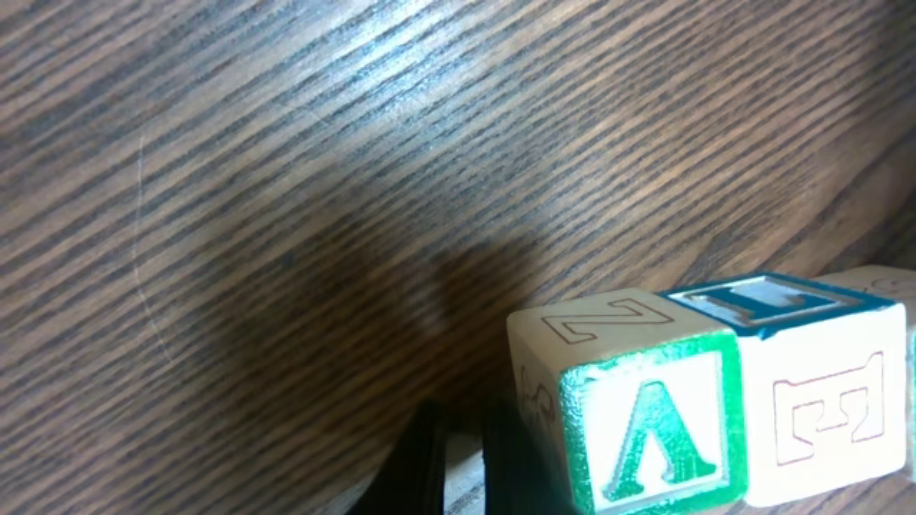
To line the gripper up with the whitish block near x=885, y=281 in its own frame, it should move 9.0 cm right and 2.6 cm up.
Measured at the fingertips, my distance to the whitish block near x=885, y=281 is 9.4 cm.
